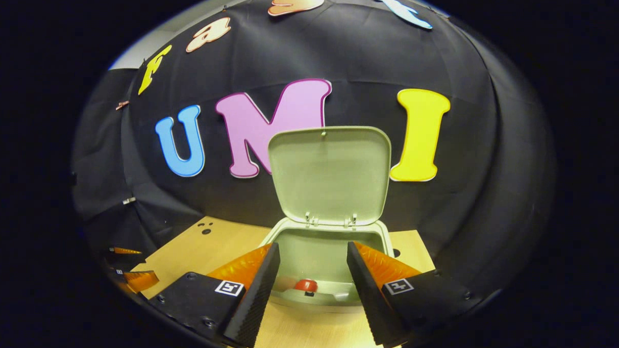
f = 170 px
At what distance from the camera does the surface at [264, 223] appear? Report lengths in inches. Return JSON.
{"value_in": 25.5}
checking depth order, the surface at [293, 231] or the raised lid seen at [329, 173] nearer the camera? Return JSON.
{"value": "raised lid seen at [329, 173]"}
Report the depth value at the surface at [233, 93]. Report lengths in inches. Return JSON.
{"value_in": 15.2}
The surface at [323, 84] and the surface at [268, 237]: which one is nearer to the camera? Return JSON.
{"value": "surface at [268, 237]"}
what is distance of the surface at [439, 121] to the camera
Report lengths in inches. Return JSON.
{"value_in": 12.1}
